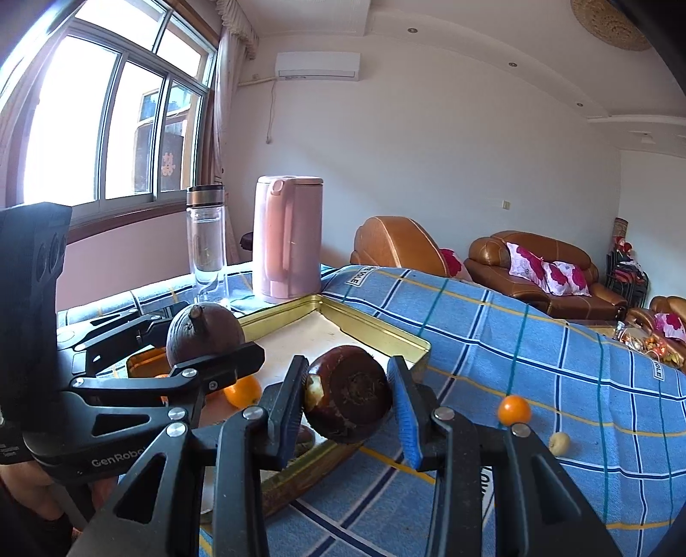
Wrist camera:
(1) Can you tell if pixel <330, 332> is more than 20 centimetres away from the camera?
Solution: Yes
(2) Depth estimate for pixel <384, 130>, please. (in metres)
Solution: 2.120 metres
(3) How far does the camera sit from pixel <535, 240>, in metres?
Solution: 2.271 metres
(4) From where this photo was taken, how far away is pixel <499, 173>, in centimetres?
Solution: 224.1 centimetres
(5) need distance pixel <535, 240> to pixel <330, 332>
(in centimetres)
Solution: 288.5 centimetres
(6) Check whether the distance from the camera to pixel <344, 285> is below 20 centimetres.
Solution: No
